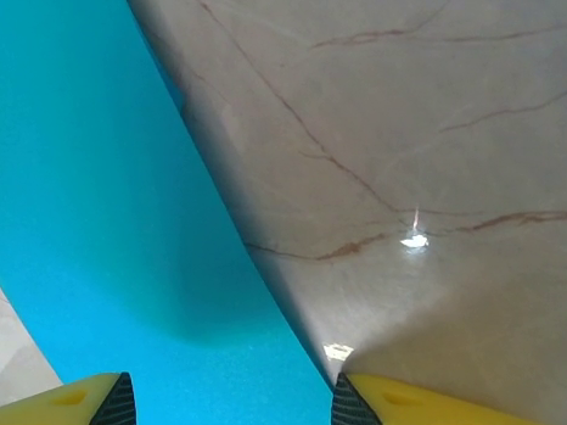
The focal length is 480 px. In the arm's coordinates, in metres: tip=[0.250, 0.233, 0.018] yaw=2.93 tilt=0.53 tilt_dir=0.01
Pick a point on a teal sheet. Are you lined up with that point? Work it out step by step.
Teal sheet: pixel (45, 135)
Going straight down, the gripper lands at: (255, 362)
Offset right in the image ≈ -0.048 m
Offset up in the image ≈ 0.042 m
Image right, in the arm's axes = (cos(yaw), sin(yaw)) = (cos(2.93), sin(2.93)) = (-0.978, 0.210)
Image up, in the arm's axes = (-sin(yaw), cos(yaw)) = (-0.210, -0.978)
Move = offset right × image right + offset up × image up = -0.048 × (-0.978, 0.210) + 0.042 × (-0.210, -0.978) = (0.038, -0.051) m
Target = tip + move = (0.250, 0.233) + (0.038, -0.051) = (0.288, 0.182) m
Distance to move = √(0.038² + (-0.051)²) = 0.064 m
Lined up (within 0.02 m)? 0.064 ≥ 0.02, so no
